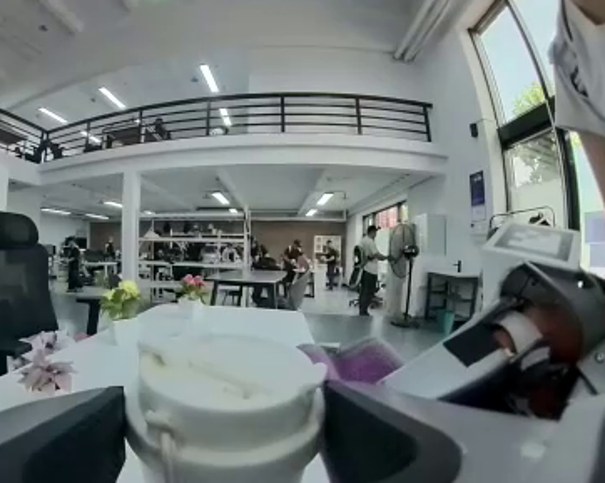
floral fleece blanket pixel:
No floral fleece blanket visible.
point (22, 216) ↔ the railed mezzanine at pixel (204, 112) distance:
14 feet.
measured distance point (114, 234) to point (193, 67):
17 feet.
